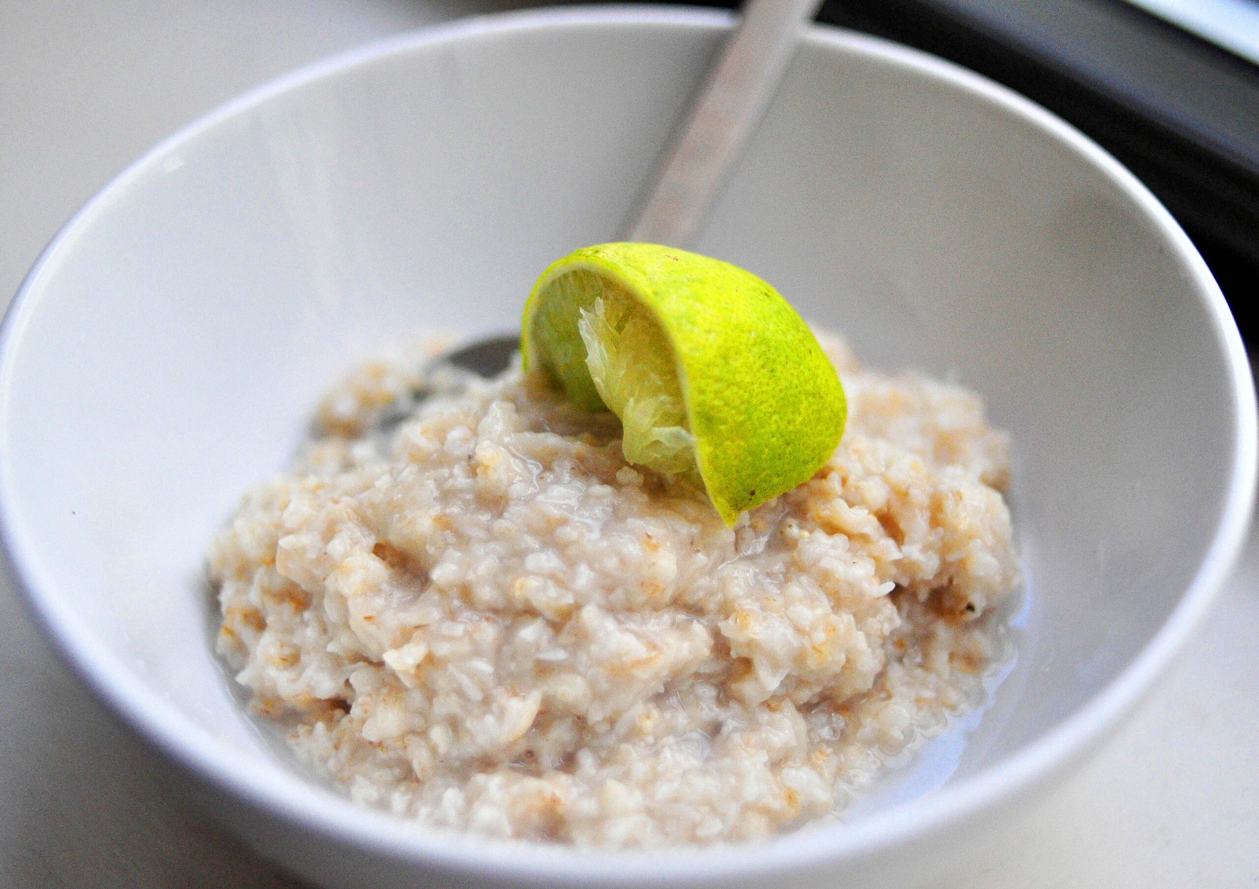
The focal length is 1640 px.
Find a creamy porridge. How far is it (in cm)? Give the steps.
Position in the image: (612, 609)
Edge pixels: (222, 609), (1003, 609)
Span in the image = 1003 − 222 = 781 px
True span ≈ 10.6 cm
Depth = focal length × true span / span in the image = 1640 × 10.6 / 781 = 22.3 cm
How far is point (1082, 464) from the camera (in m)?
0.252
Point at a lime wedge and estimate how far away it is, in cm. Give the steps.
Position in the image: (688, 367)
Edge pixels: (542, 276), (828, 455)
Span in the image = √((828 − 542)² + (455 − 276)²) = 337 px
True span ≈ 4.5 cm
Depth = focal length × true span / span in the image = 1640 × 4.5 / 337 = 21.9 cm
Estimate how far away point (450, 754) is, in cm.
21.1
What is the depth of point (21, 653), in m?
0.246
